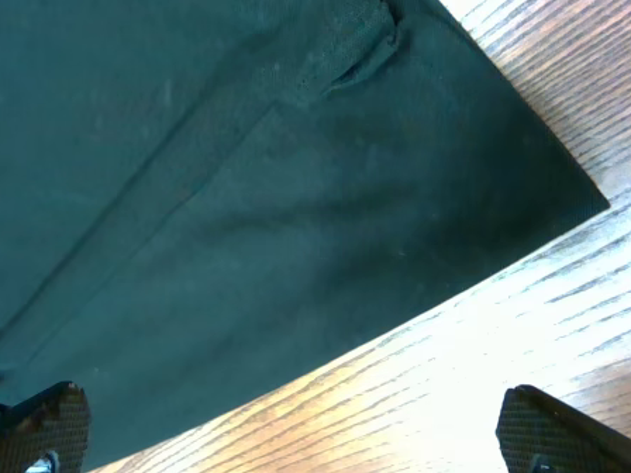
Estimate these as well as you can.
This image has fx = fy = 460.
[request] How much does the wrist need to advance for the fingertips to be even with the dark fabric at 186,179? (in centimeters)
[reply] 14.5
[request] is the dark fabric at 186,179 left of the jaws
Yes or no?
[reply] yes
[request] What vertical jog, in the gripper's frame, puts the fingertips in line with the dark fabric at 186,179? (in centimeters)
[reply] up by 0.5
